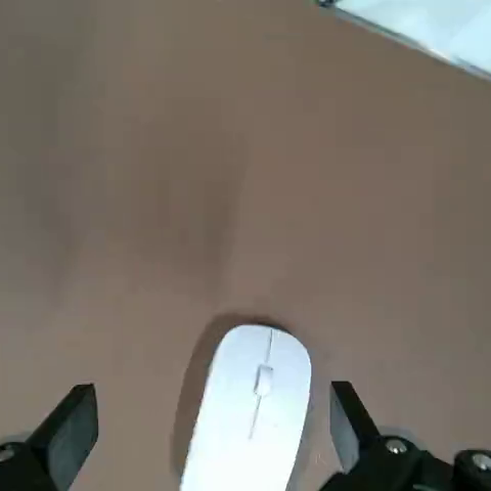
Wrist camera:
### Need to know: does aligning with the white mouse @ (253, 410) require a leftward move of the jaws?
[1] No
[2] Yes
[1] No

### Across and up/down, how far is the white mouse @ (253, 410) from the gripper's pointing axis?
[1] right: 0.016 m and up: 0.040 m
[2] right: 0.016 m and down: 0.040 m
[2] right: 0.016 m and down: 0.040 m

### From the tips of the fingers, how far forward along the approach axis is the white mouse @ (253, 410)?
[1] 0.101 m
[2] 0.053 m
[2] 0.053 m

